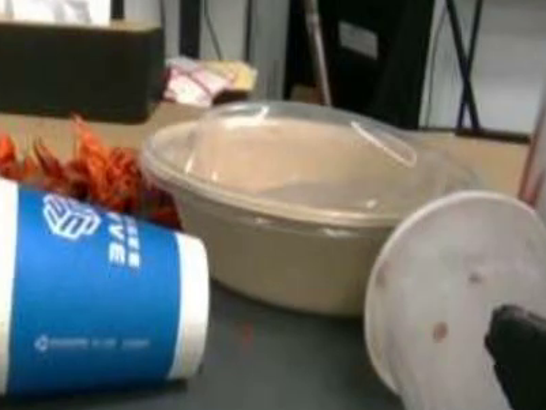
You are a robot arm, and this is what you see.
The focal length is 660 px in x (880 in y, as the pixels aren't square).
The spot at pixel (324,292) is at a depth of 39.9 centimeters.
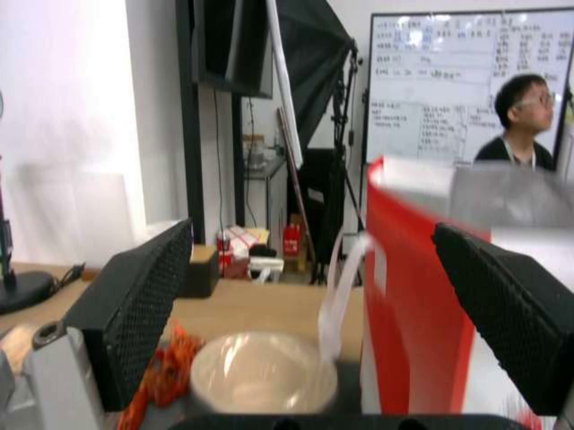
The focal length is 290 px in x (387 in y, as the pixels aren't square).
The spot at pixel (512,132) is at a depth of 150.4 centimeters.
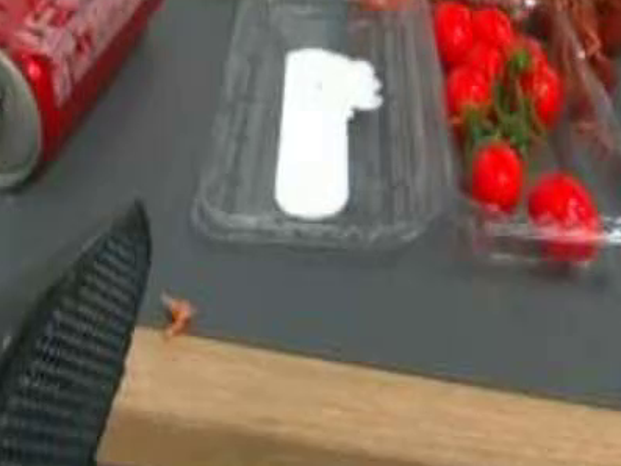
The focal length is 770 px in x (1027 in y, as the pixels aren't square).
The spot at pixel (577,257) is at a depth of 36.1 centimeters.
